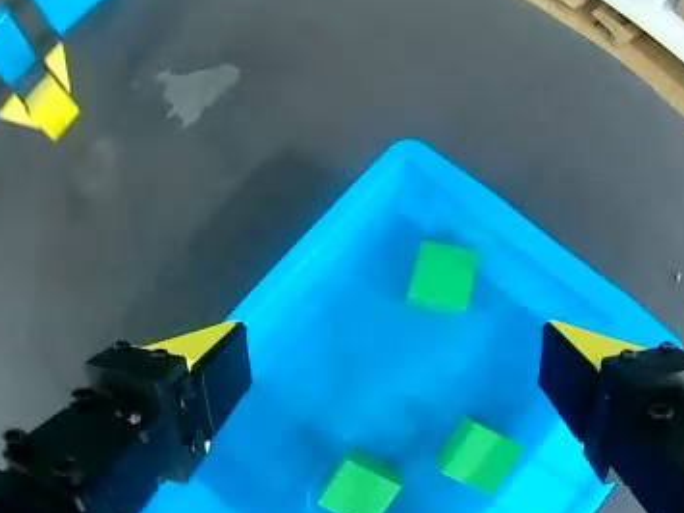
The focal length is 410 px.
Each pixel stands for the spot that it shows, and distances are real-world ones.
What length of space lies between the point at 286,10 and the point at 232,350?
0.969ft

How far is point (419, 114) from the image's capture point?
0.252 m

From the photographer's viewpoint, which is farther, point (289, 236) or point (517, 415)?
point (289, 236)

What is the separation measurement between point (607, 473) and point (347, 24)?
31.8 cm

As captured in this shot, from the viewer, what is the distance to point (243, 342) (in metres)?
0.108

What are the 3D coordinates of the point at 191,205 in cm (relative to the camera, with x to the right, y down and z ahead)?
(-10.0, -3.0, 25.7)

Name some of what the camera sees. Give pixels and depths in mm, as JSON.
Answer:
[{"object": "green cubes", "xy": [440, 278], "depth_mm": 196}]

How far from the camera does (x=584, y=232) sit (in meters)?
0.220

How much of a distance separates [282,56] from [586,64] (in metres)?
0.237

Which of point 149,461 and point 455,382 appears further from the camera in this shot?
point 455,382

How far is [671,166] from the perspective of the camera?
0.218 m

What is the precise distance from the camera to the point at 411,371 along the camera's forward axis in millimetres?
213

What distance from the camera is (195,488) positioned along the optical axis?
210 millimetres

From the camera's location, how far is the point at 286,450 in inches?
8.33

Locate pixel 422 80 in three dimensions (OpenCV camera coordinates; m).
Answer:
(0.054, -0.121, 0.259)

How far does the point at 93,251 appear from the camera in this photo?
25.9 centimetres

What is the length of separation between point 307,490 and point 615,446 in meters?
0.185
